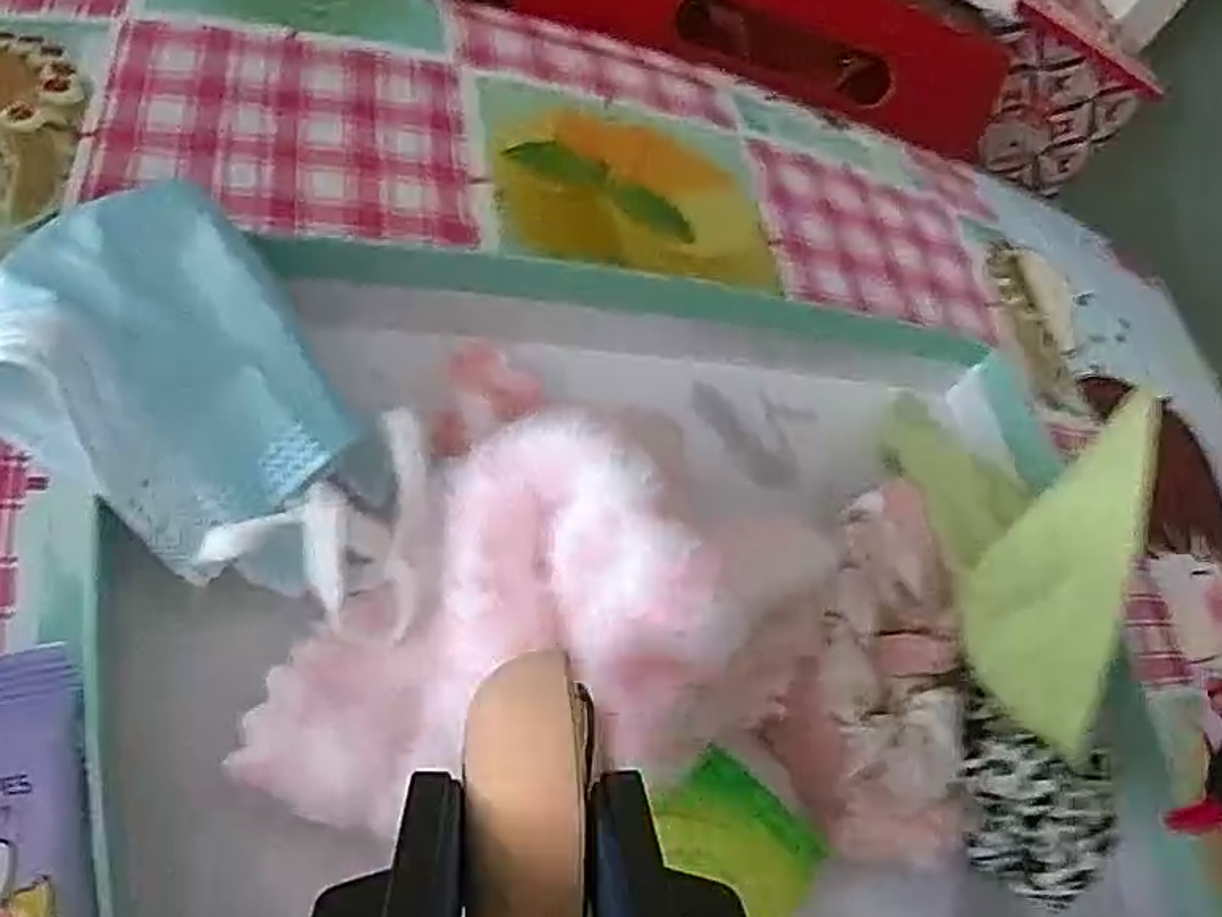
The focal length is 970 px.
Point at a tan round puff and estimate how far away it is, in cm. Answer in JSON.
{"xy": [519, 734], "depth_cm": 11.2}
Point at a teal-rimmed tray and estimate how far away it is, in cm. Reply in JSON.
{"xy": [545, 282], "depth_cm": 25.9}
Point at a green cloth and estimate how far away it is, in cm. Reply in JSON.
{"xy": [1058, 575], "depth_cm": 21.6}
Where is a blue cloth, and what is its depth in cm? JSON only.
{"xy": [163, 385], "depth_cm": 17.9}
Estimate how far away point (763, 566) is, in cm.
17.3
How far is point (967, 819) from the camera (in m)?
0.23
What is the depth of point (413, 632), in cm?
19.1
